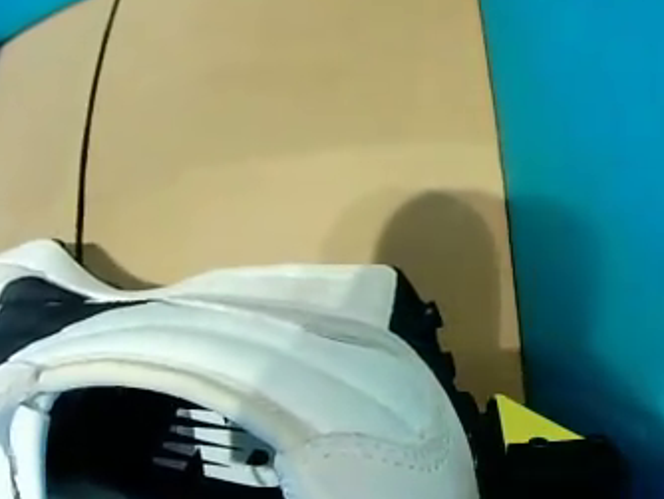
[request] Need to know the nearer one: the spot at (470, 175) or the spot at (631, 185).
[reply] the spot at (631, 185)
[request] Depth reading at the spot at (287, 378)?
[reply] around 7.6 cm
[request] Please identify which of the spot at (327, 148) and the spot at (549, 257) is nearest the camera.
[reply] the spot at (549, 257)
[request] The spot at (303, 205) — depth?
[reply] around 17.4 cm
[request] the depth at the spot at (424, 420)?
[reply] around 7.1 cm
[request] Distance from the spot at (303, 205) to the spot at (287, 378)?
[reply] around 10.7 cm
